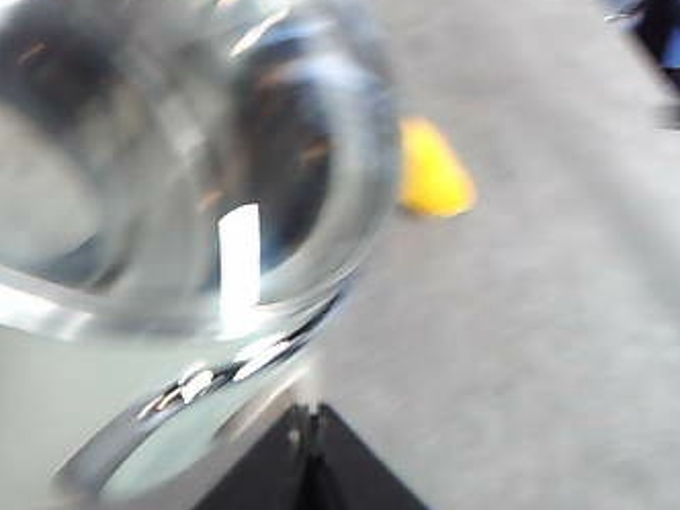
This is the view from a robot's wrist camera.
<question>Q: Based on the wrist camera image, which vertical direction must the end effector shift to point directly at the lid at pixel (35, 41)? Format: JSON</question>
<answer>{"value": "up"}</answer>
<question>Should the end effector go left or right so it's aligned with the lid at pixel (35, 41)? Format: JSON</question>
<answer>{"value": "left"}</answer>
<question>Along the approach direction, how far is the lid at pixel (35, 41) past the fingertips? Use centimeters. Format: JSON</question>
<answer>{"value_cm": 26.4}</answer>
